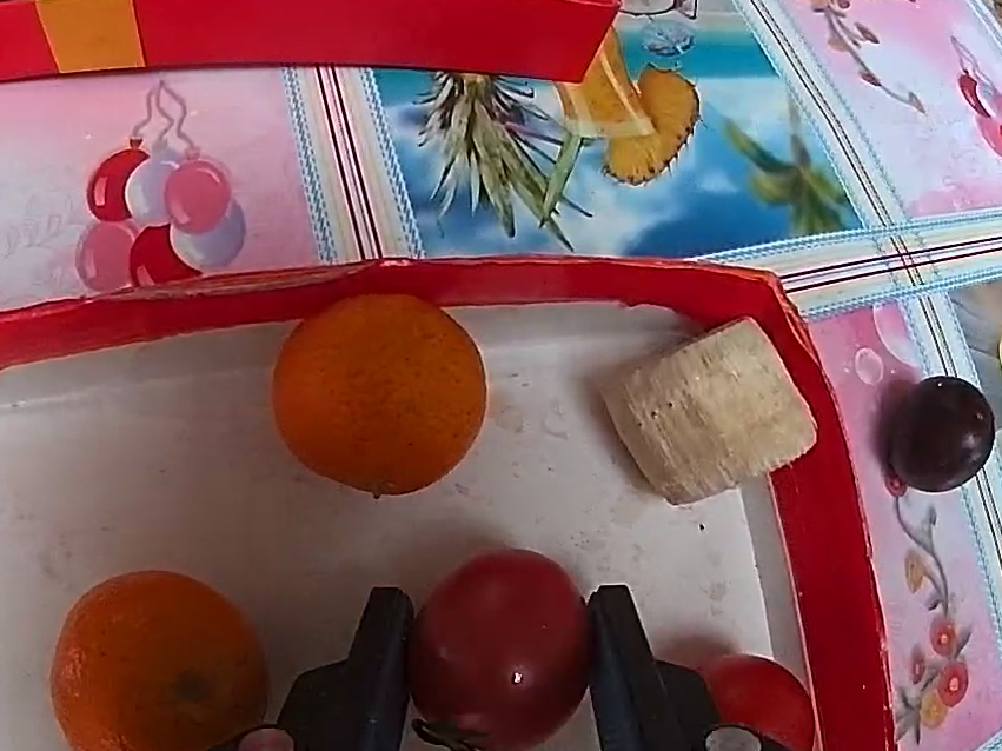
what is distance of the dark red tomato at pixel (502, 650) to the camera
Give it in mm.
103 millimeters
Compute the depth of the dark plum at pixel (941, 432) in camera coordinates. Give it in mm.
148 millimeters
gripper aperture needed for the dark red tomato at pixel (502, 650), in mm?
33 millimeters
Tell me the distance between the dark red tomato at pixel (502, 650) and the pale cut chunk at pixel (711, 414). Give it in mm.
53 millimeters
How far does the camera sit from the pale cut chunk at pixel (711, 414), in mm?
120 millimeters
